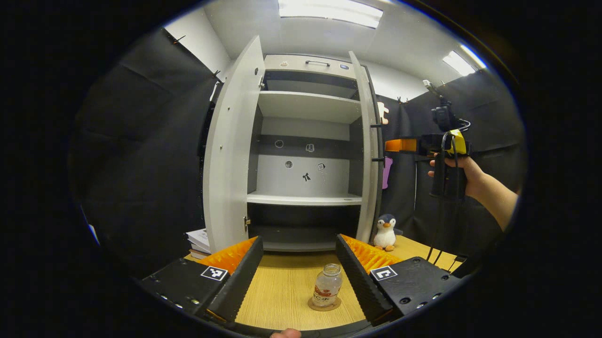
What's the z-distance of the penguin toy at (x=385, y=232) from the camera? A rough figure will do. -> About 59cm.
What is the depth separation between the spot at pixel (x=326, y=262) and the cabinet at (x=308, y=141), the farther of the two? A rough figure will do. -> About 23cm.
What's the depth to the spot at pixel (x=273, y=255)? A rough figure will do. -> About 57cm.
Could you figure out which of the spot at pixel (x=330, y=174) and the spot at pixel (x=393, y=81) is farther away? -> The spot at pixel (x=393, y=81).
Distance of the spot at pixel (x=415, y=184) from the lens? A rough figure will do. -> About 93cm.
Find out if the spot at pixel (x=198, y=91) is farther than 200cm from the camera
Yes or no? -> No.
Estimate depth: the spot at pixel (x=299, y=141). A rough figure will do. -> About 75cm.
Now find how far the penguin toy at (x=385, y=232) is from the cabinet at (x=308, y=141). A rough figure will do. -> About 66cm.
